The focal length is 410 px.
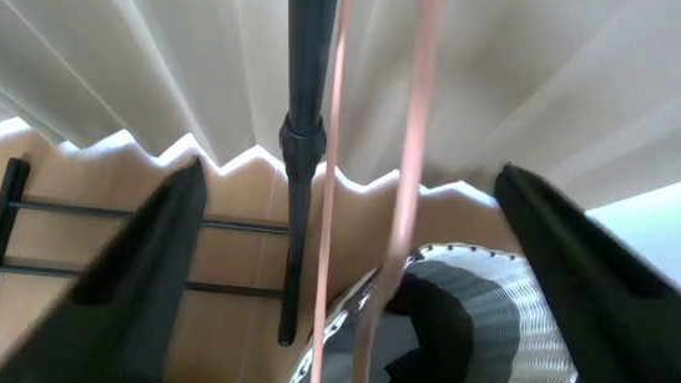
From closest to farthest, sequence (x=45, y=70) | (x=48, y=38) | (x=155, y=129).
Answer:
1. (x=48, y=38)
2. (x=45, y=70)
3. (x=155, y=129)

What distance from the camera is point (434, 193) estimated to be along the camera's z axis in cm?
112.8

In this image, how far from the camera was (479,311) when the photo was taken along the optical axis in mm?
856

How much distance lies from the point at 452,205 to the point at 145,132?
78.5 centimetres

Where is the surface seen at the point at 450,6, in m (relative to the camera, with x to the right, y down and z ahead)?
(0.142, -0.236, 0.528)

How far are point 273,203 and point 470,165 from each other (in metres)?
0.498

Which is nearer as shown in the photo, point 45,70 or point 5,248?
point 45,70

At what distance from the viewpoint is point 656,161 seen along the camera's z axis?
2.428 ft

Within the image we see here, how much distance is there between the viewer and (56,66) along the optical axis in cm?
68.7

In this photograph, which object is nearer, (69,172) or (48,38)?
(48,38)

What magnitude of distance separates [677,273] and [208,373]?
93.1cm

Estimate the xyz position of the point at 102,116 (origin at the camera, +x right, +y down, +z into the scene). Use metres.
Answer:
(-0.530, -0.168, 0.896)

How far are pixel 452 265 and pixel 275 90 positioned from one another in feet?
1.464

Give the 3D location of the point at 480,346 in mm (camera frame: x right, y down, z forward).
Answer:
(287, 316, 842)

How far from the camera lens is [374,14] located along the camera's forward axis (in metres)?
0.549

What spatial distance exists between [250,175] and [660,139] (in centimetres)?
83.7

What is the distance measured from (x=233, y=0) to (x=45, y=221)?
30.01 inches

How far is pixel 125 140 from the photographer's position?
39.22 inches

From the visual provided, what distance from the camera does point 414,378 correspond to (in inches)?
36.33

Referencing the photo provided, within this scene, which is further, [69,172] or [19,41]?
[69,172]

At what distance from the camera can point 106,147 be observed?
3.225ft

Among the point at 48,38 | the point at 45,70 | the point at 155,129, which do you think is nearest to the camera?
the point at 48,38

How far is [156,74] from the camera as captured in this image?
0.704 meters
